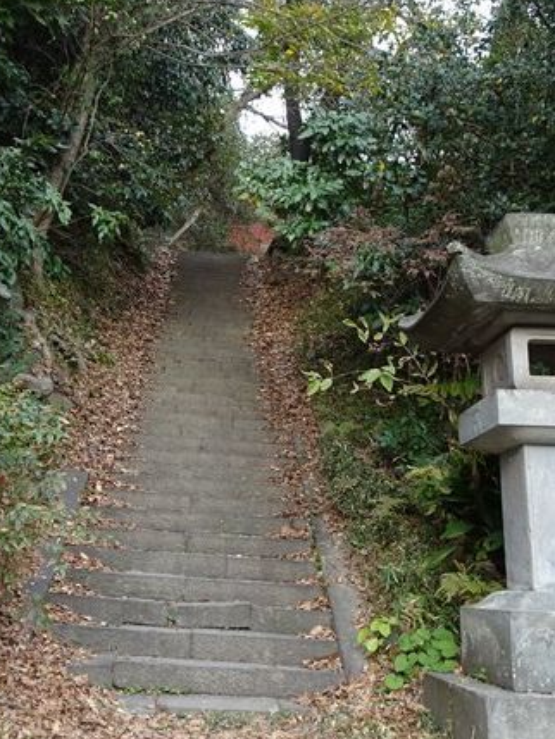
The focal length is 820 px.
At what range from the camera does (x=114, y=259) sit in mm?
12716

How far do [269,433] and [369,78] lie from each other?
382 cm

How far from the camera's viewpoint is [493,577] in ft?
16.7

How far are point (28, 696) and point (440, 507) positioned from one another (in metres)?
2.94

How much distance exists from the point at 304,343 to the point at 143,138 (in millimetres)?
3379

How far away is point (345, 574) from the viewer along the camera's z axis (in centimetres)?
622

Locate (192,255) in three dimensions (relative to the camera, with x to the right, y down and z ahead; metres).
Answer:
(-1.83, -2.43, 17.34)

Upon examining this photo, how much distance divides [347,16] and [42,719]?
21.1 ft

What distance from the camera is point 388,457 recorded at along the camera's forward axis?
7361 millimetres

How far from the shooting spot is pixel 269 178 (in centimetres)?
995

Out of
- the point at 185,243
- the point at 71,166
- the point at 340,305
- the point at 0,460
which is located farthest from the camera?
the point at 185,243

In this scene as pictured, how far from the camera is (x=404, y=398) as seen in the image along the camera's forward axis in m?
7.87

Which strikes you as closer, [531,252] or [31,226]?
[531,252]

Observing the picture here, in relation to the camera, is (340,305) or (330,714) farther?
(340,305)

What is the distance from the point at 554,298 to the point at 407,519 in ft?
8.76

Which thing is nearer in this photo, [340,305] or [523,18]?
[523,18]

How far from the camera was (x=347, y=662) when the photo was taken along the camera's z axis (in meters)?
5.30

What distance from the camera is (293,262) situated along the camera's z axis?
43.3 feet

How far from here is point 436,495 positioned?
565cm

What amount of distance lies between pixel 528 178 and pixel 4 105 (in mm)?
5272

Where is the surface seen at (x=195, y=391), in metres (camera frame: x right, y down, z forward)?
(-1.01, 0.27, 10.04)

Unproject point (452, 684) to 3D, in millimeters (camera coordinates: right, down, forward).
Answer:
(873, 1580, 4198)

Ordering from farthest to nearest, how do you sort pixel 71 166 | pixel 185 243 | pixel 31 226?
1. pixel 185 243
2. pixel 71 166
3. pixel 31 226
